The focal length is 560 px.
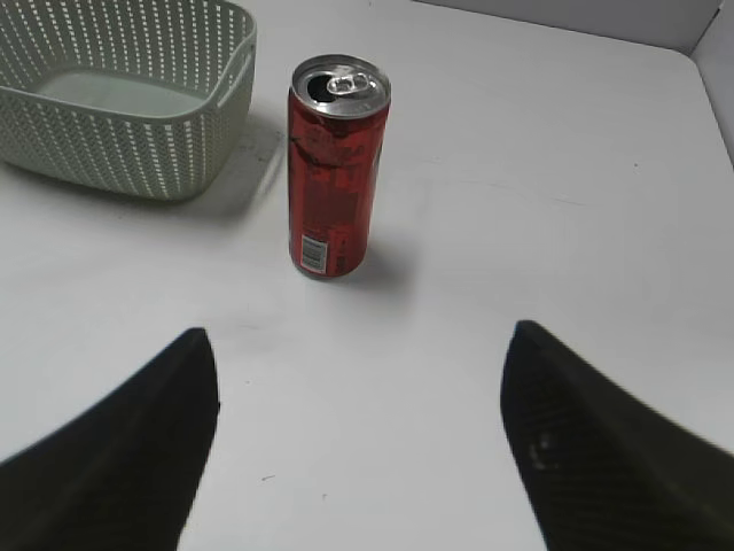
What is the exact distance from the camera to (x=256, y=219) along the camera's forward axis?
1.419 feet

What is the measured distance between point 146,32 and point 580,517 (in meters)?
0.515

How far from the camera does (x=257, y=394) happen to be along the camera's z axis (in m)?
0.340

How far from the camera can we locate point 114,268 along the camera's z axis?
39.1 cm

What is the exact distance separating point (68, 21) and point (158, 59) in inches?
3.03

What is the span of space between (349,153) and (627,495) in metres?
0.252

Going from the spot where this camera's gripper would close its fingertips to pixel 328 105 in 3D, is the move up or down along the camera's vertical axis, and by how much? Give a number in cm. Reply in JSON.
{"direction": "up", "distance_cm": 10.3}

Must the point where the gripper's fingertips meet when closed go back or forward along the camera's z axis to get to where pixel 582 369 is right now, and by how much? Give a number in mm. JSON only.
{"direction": "back", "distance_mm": 23}

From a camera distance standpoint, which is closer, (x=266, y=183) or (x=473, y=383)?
(x=473, y=383)

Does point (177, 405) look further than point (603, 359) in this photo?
No

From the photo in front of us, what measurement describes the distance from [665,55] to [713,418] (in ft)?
1.533

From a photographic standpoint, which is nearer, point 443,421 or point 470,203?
point 443,421

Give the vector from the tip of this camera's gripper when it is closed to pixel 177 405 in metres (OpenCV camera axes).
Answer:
(-0.031, 0.000, -0.026)

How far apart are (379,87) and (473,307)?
171 mm

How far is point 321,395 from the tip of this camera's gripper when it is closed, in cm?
23.2

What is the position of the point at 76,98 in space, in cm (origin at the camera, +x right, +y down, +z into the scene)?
(-25.8, -13.7, 49.9)

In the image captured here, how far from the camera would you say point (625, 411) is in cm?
8.5

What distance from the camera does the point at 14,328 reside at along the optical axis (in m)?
0.354

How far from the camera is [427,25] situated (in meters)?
0.656

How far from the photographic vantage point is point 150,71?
517 millimetres

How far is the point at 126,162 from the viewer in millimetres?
376

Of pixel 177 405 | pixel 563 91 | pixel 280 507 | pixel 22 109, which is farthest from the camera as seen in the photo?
pixel 563 91

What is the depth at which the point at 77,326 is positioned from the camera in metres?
0.359

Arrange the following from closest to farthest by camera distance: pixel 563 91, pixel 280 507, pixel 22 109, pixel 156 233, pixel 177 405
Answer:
pixel 177 405 < pixel 280 507 < pixel 22 109 < pixel 156 233 < pixel 563 91

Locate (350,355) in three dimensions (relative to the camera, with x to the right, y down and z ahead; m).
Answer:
(-0.012, 0.065, 0.363)

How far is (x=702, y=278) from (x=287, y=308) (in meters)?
0.316

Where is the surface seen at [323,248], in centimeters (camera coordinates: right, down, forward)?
(-3.0, -0.4, 37.1)
